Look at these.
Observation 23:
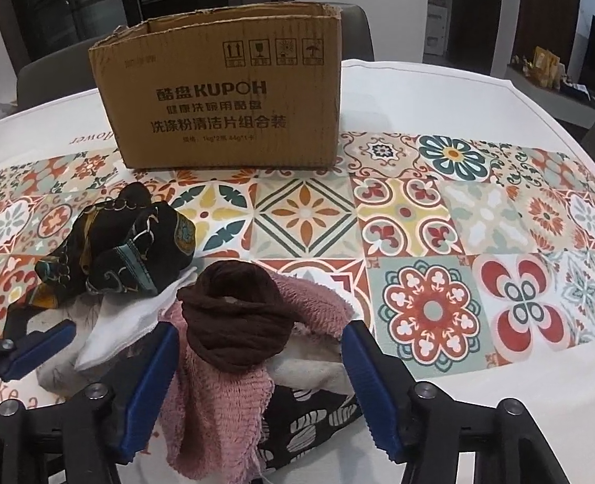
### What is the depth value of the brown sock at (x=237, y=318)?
10 cm

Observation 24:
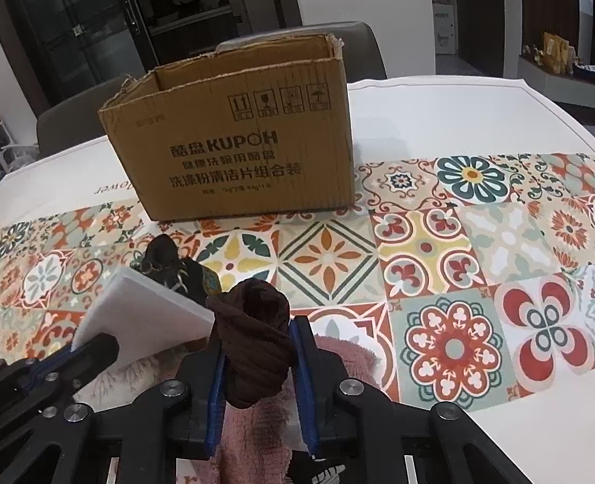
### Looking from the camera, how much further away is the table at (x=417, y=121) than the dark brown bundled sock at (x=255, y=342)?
33 cm

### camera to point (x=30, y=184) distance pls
57 cm

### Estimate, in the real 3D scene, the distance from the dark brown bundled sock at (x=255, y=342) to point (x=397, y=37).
148 cm

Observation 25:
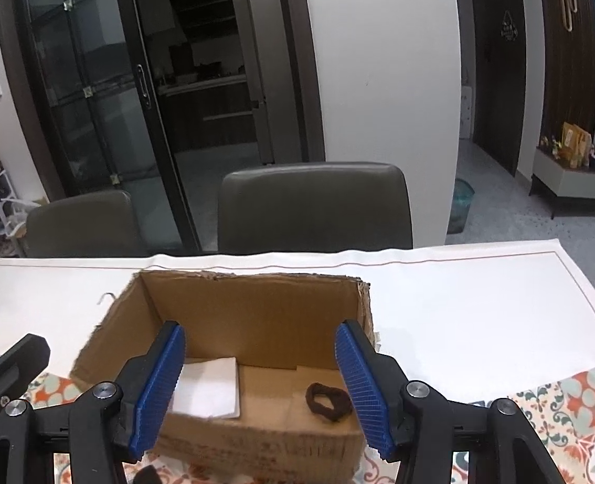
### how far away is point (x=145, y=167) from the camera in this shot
150 cm

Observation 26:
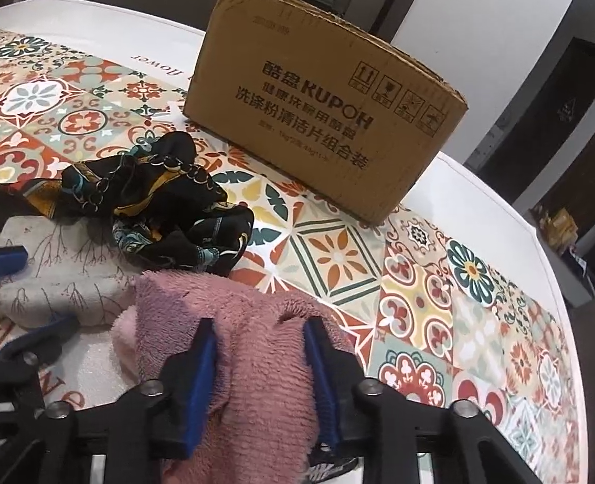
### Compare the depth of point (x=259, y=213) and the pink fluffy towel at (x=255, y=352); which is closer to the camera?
the pink fluffy towel at (x=255, y=352)

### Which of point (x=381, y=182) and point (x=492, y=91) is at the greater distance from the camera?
point (x=492, y=91)

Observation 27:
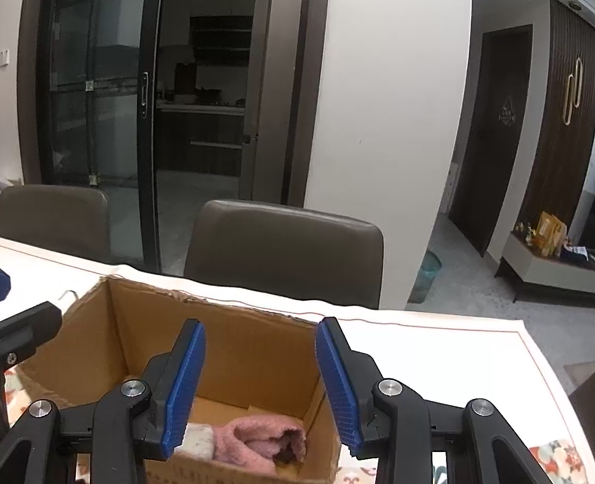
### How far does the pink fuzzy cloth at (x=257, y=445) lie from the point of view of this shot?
28 cm

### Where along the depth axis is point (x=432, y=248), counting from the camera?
257 cm

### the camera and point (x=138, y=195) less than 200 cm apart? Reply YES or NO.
YES

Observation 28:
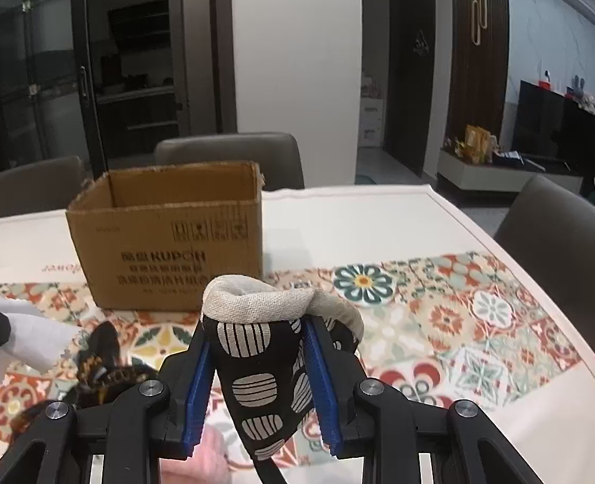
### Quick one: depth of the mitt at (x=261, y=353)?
10 cm

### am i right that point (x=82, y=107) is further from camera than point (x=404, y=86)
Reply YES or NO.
NO

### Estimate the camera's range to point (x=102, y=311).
38 cm

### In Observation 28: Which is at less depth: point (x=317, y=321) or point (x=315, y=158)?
point (x=317, y=321)

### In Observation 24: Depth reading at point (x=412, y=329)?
23 cm

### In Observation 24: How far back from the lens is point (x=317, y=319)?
25 cm

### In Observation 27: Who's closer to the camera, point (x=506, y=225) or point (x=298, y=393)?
point (x=298, y=393)

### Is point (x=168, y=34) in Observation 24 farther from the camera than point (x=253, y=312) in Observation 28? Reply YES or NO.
YES

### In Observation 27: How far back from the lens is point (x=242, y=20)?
272 cm

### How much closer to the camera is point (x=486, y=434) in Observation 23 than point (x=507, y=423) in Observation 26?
17 cm

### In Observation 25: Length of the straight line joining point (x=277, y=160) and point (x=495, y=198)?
165 cm

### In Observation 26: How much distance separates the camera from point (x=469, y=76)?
112 cm

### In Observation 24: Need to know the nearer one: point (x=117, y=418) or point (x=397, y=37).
point (x=117, y=418)

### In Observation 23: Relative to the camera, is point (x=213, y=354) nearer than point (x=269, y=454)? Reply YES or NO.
YES

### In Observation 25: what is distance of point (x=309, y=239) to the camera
62 cm

